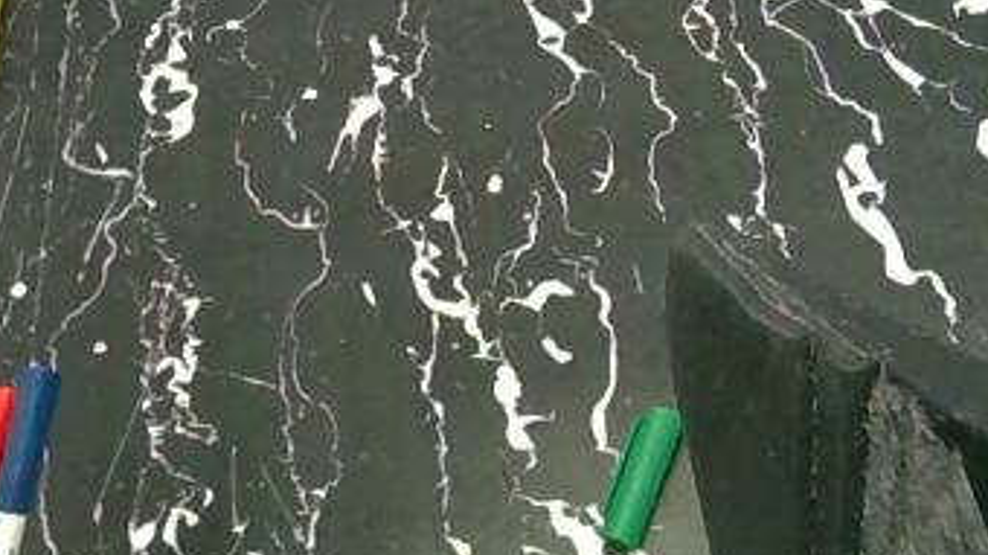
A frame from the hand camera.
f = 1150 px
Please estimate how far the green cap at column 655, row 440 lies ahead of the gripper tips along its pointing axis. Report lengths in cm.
Estimated 5.6 cm.
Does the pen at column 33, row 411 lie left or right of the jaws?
Pretty sure it's left.
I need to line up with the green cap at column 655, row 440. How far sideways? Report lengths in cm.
Looks like 8.7 cm right.
